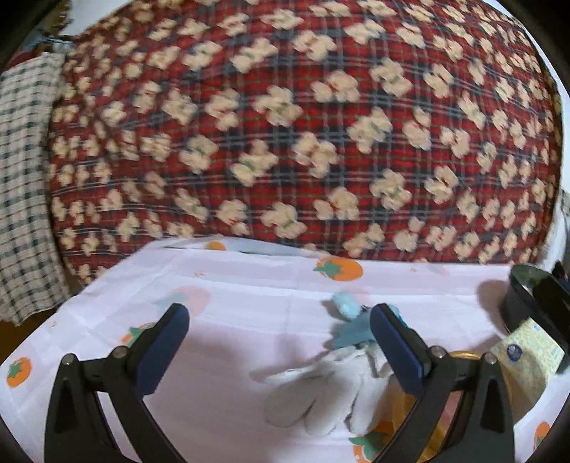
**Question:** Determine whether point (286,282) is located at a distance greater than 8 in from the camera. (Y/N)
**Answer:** Y.

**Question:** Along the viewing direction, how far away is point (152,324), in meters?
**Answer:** 0.231 m, roughly.

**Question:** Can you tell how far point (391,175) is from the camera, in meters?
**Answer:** Its depth is about 0.326 m.

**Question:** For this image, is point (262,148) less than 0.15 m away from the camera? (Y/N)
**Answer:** N.

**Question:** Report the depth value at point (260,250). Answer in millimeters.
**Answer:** Around 430 mm.

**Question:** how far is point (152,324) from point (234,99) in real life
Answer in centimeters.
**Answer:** About 36.7 cm.

